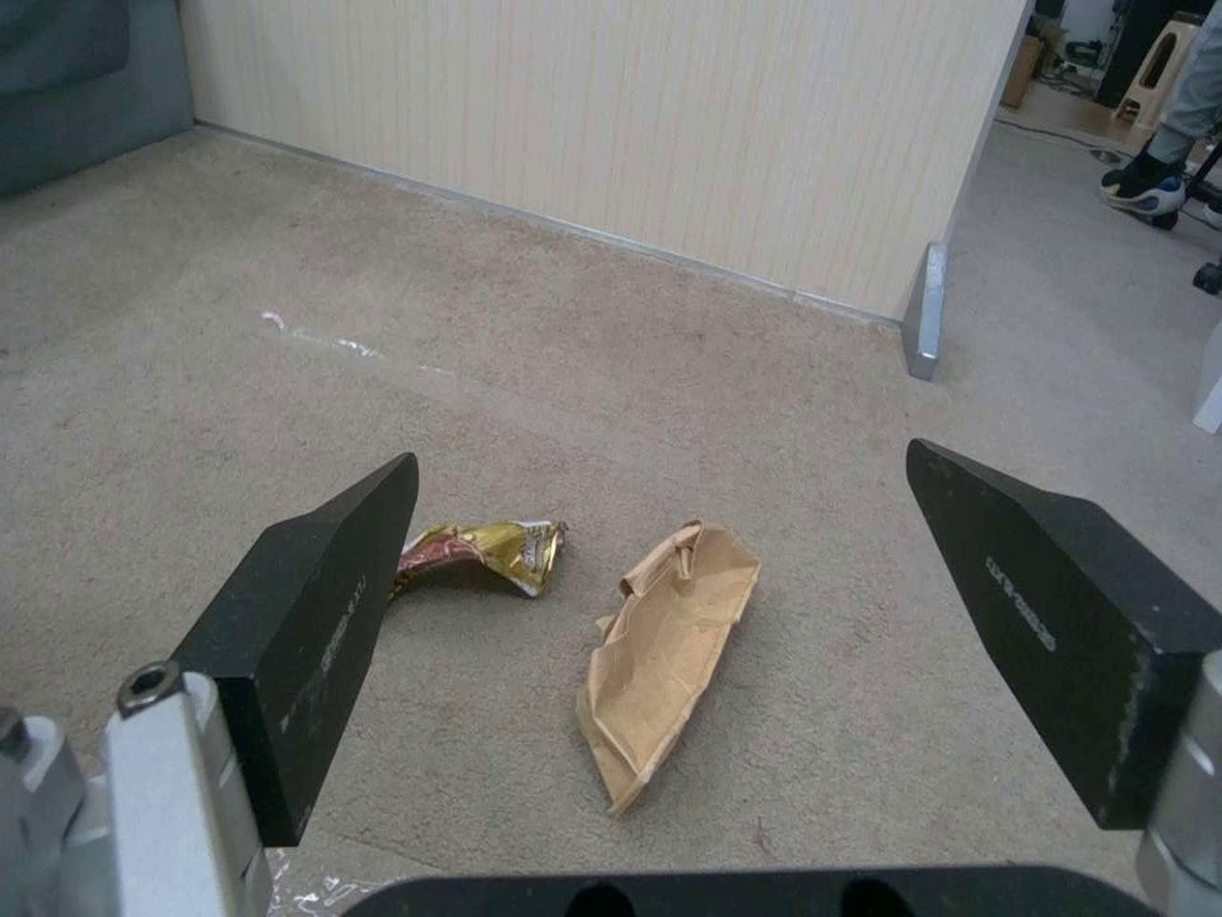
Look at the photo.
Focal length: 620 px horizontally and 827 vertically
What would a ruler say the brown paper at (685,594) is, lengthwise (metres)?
0.183 metres, roughly.
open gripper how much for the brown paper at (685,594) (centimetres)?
About 8.2 centimetres.
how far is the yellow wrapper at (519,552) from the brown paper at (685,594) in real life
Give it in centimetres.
It comes to 13.6 centimetres.
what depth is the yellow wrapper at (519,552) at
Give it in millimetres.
Roughly 495 millimetres from the viewpoint.
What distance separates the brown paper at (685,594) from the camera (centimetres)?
The camera is 50.3 centimetres from the brown paper at (685,594).
